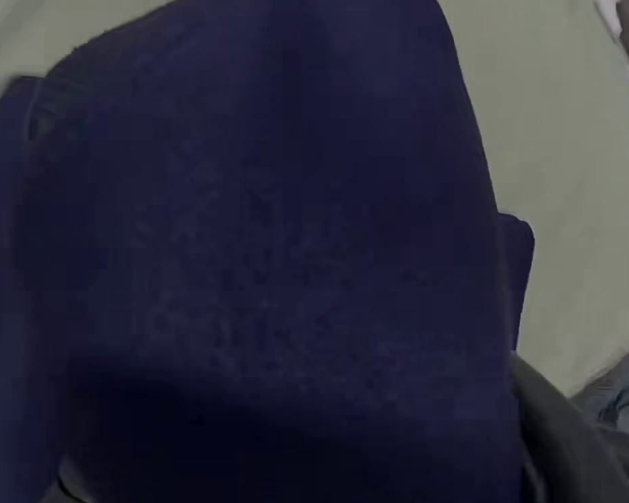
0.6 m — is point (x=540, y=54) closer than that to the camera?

yes

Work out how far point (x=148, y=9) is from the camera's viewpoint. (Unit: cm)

It's 16.4 cm away.

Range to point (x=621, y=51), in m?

I'd say 0.477 m.

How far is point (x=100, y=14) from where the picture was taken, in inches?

Depth: 6.0 in.

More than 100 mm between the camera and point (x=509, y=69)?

yes

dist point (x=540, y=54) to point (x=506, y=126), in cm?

Around 15.6 cm.

